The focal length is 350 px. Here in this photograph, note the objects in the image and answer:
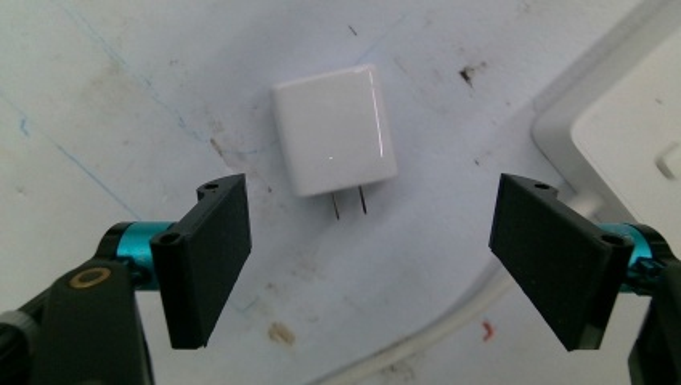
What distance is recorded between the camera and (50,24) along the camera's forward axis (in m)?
0.162

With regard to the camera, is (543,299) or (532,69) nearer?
(543,299)

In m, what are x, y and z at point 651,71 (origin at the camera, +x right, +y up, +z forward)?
(0.125, 0.049, 0.140)

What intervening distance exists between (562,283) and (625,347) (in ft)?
0.549

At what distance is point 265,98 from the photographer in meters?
0.168

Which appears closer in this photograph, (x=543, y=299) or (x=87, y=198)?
(x=543, y=299)

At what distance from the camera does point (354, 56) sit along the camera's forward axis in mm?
165

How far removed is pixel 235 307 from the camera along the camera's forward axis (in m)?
0.185

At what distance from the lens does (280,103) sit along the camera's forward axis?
147 mm

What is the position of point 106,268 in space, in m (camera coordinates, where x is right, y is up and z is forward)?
(-0.045, -0.015, 0.067)

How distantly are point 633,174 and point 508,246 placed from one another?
0.087 meters

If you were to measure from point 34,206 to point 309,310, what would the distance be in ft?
0.491

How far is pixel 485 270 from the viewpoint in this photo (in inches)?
7.17

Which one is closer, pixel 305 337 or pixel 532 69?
pixel 532 69

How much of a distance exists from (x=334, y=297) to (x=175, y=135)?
0.377 ft

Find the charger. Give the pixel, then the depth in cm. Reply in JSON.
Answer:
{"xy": [334, 127], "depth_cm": 14.9}

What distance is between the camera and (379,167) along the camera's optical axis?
0.152m

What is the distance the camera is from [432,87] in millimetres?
168
